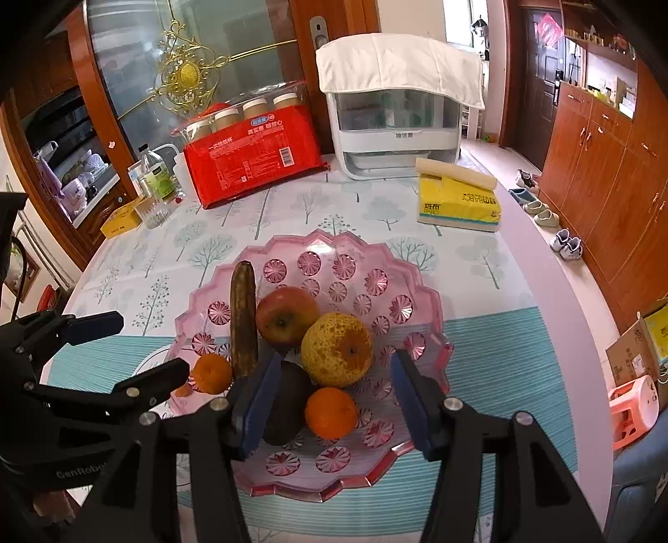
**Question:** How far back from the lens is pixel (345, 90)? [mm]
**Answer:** 313

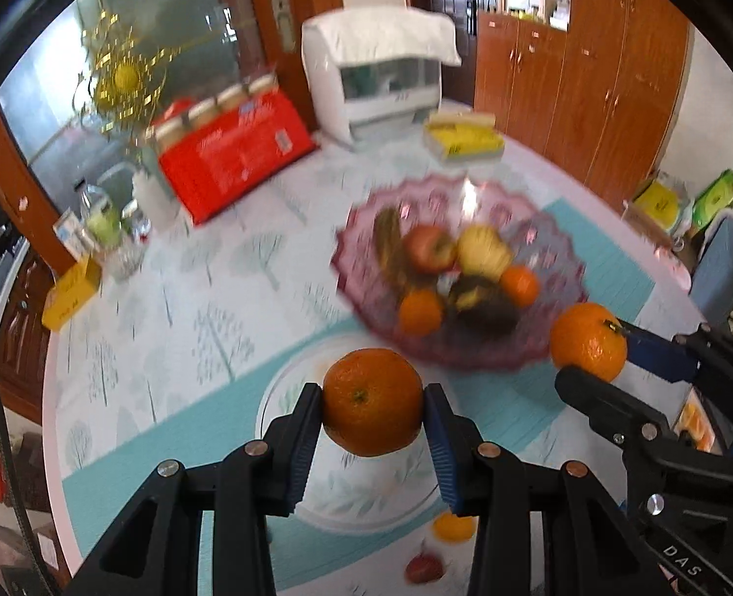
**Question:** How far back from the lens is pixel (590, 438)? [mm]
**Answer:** 228

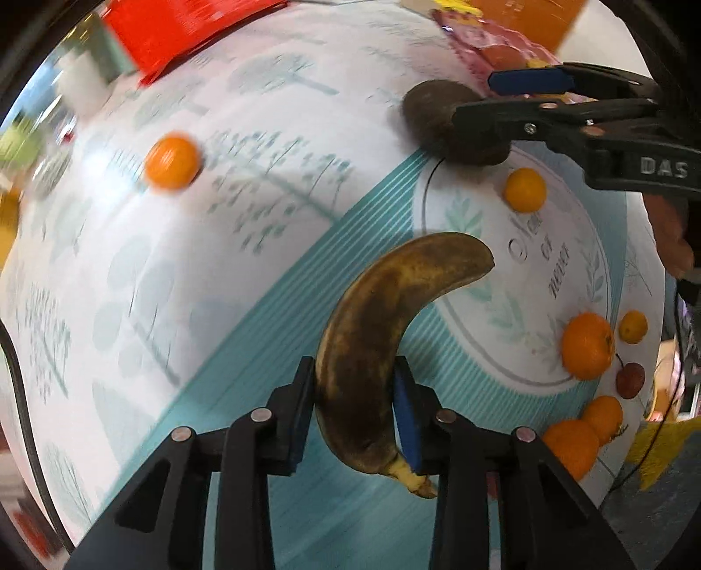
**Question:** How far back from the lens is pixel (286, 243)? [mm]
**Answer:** 144

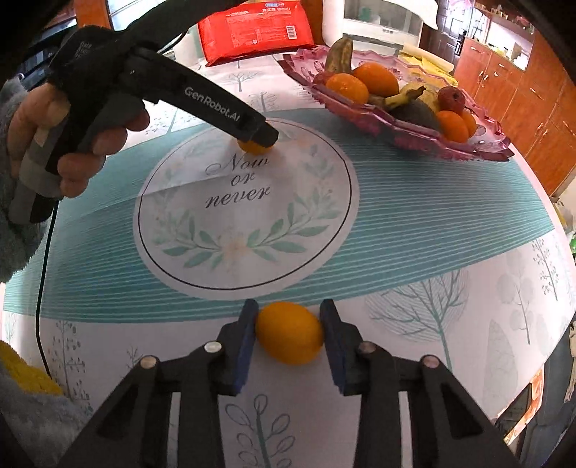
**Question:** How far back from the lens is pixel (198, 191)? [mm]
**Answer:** 174

